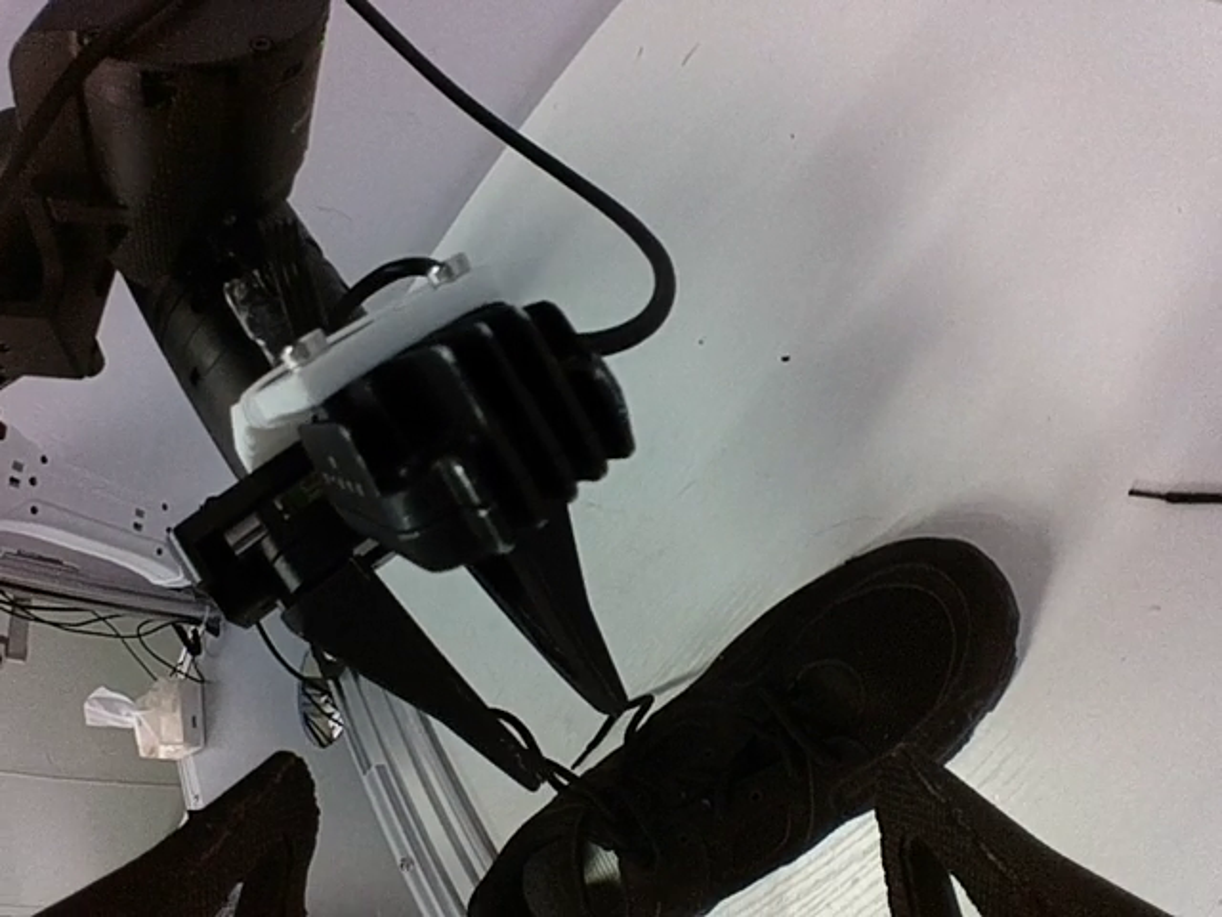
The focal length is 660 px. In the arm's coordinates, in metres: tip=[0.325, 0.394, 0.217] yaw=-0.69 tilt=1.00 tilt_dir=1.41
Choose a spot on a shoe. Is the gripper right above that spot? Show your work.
Shoe: at (884, 654)
Going straight down, the gripper lands at: (872, 719)
Offset right in the image ≈ 0.006 m
Offset up in the image ≈ 0.022 m
Image right, in the arm's axes = (cos(yaw), sin(yaw)) = (cos(-0.69), sin(-0.69)) = (0.771, -0.637)
Image up, in the arm's axes = (-sin(yaw), cos(yaw)) = (0.637, 0.771)
Move = offset right * image right + offset up * image up = 0.006 * (0.771, -0.637) + 0.022 * (0.637, 0.771) = (0.019, 0.013) m
Target = tip + move = (0.325, 0.394) + (0.019, 0.013) = (0.344, 0.407) m
Distance to move = sqrt(0.019^2 + 0.013^2) = 0.023 m
Lined up (within 0.02 m)? 0.023 >= 0.02, so no
